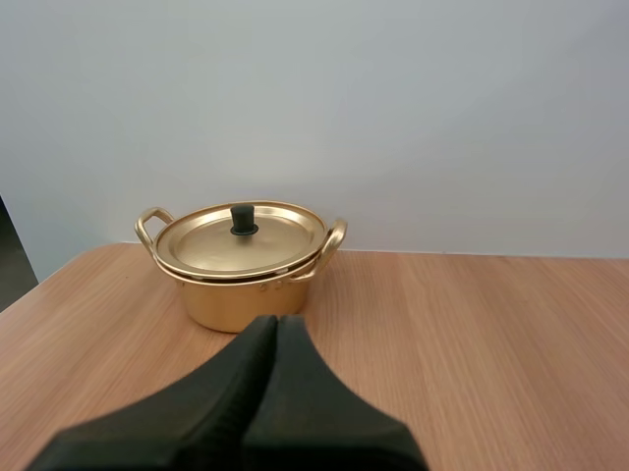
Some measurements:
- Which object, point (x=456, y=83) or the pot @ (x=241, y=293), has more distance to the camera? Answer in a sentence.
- Point (x=456, y=83) sits farther back.
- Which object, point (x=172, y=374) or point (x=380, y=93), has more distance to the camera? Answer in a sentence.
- Point (x=380, y=93) sits farther back.
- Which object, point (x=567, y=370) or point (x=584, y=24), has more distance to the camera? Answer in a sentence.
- Point (x=584, y=24) sits farther back.
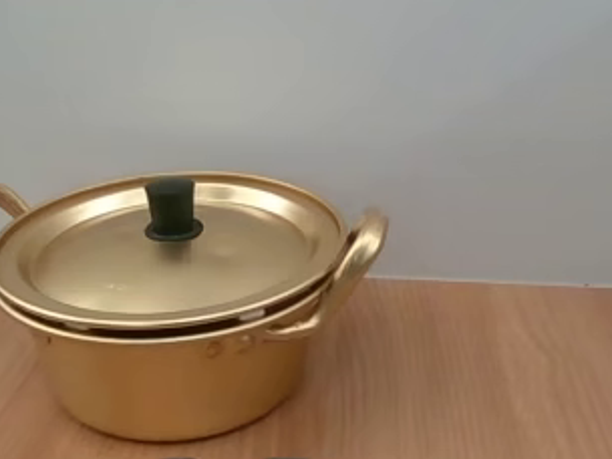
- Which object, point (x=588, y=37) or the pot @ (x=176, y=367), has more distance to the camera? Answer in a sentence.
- Point (x=588, y=37) sits farther back.
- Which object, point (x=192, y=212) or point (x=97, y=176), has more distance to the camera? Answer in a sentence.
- Point (x=97, y=176) sits farther back.
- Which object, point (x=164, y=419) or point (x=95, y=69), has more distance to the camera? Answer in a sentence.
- Point (x=95, y=69) sits farther back.
